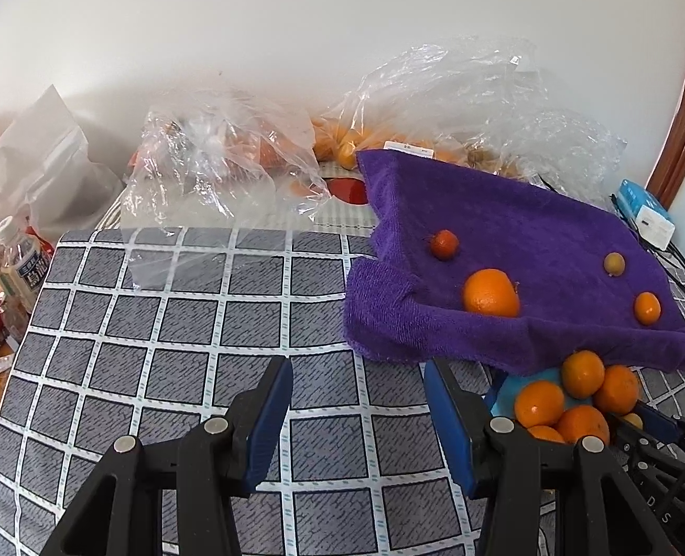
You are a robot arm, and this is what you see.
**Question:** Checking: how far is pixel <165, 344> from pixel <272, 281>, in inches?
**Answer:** About 3.3 in apart.

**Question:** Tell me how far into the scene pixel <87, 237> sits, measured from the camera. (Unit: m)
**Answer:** Looks like 0.207 m.

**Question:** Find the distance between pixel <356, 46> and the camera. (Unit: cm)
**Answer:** 34.1 cm or so.

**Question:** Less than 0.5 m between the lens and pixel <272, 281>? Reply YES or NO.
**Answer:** YES

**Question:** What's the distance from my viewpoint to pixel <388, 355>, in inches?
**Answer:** Roughly 7.1 in.

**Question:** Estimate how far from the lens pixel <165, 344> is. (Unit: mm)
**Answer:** 174 mm, roughly.

